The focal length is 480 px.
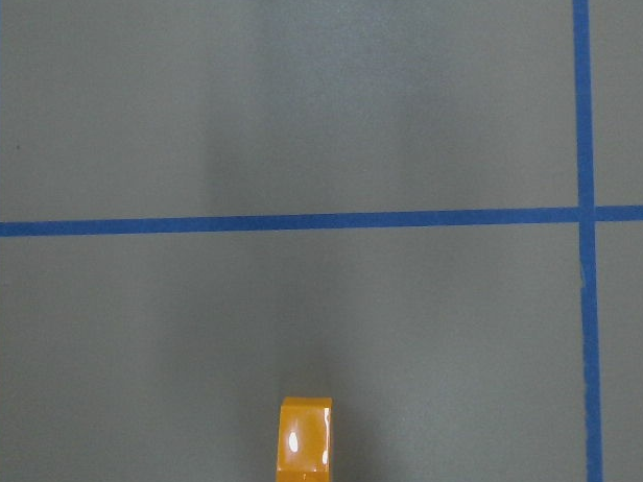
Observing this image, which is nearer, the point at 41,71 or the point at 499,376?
the point at 499,376

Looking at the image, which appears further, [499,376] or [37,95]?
[37,95]

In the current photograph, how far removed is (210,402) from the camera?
1.068 ft

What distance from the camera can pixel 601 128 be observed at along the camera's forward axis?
0.309m

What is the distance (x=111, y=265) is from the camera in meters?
0.331

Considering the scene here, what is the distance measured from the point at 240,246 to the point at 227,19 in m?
0.154

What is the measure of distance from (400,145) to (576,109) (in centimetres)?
11.6

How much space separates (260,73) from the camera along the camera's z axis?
32.4cm

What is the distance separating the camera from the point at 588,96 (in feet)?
1.016

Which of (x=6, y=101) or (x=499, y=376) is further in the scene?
(x=6, y=101)

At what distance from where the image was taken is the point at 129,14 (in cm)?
33.0

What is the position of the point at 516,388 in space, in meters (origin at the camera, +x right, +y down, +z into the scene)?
(0.126, 0.096, 0.312)

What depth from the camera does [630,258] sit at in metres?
0.308

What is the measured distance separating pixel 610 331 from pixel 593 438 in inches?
2.75

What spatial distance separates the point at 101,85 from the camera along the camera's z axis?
33.1 cm

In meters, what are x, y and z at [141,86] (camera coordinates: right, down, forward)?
(-0.123, -0.106, 0.329)

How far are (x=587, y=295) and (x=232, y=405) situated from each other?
0.797ft

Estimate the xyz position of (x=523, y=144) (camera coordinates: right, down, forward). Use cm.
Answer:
(13.1, -6.3, 31.3)

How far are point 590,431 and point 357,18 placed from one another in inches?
12.17

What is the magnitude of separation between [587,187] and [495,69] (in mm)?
97

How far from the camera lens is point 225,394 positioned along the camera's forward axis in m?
0.325
